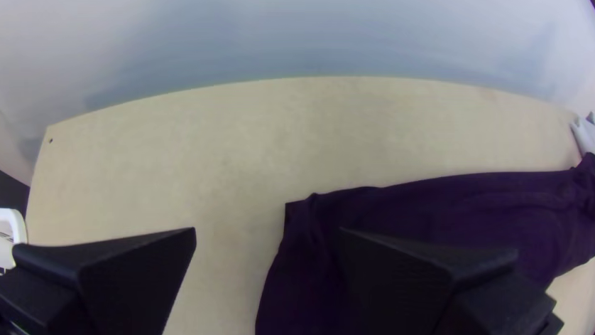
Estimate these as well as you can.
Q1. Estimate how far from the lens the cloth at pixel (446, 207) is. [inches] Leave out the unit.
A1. 7.0

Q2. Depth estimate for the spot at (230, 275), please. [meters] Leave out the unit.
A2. 0.153

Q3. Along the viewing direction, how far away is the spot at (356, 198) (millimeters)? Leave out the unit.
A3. 172

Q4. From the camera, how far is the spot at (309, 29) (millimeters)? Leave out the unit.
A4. 306

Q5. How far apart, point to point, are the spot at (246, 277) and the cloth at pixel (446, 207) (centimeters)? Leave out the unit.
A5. 16.7

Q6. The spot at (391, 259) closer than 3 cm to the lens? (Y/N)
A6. N

